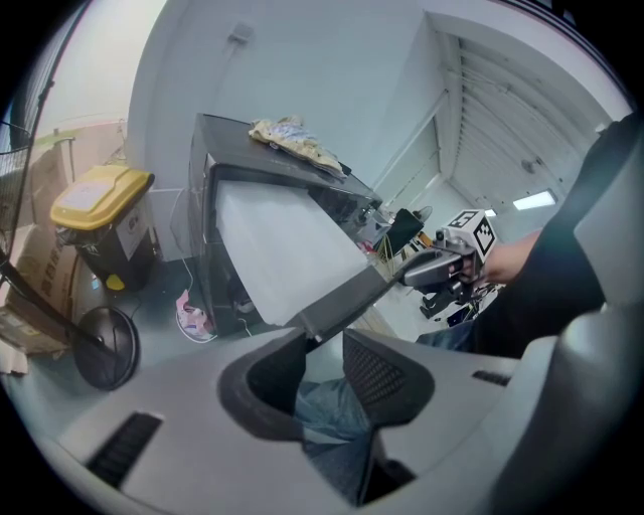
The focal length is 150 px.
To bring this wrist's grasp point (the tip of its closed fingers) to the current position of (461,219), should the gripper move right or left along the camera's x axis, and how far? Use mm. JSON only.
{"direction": "right", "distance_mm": 251}

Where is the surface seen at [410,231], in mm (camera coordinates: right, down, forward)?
(1547, -443, 2449)

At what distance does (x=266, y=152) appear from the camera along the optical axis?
0.26 m

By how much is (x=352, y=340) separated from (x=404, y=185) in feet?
13.03

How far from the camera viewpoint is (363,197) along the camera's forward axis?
427mm

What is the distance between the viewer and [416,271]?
221 millimetres

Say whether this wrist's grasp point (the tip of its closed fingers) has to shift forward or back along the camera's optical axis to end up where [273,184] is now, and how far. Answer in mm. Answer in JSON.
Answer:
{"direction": "forward", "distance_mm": 118}

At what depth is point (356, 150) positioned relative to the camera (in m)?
1.23

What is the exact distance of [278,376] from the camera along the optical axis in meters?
0.08

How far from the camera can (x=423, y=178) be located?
346.2cm

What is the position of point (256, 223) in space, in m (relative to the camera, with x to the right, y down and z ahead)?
(-0.083, -0.041, 0.178)

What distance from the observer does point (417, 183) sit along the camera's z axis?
3503 millimetres

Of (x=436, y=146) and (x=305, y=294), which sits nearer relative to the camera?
(x=305, y=294)

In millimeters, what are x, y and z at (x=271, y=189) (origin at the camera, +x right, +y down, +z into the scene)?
(-87, -113, 234)

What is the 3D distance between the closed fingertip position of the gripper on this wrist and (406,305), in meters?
2.88

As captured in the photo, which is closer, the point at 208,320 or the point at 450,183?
the point at 208,320

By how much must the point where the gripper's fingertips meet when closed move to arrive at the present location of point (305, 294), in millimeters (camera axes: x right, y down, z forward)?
(-26, -15, 39)

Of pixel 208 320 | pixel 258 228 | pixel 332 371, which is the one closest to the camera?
pixel 258 228

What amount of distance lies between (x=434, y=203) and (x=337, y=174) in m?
5.67

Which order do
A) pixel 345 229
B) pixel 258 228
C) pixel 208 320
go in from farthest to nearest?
1. pixel 208 320
2. pixel 345 229
3. pixel 258 228

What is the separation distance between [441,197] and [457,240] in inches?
229.40

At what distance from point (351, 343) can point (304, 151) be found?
39.0 centimetres

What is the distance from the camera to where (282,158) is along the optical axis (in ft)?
0.91

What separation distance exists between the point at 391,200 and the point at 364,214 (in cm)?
356.2

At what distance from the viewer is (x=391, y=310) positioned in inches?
85.58

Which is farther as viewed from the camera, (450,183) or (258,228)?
(450,183)

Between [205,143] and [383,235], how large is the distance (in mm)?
2074
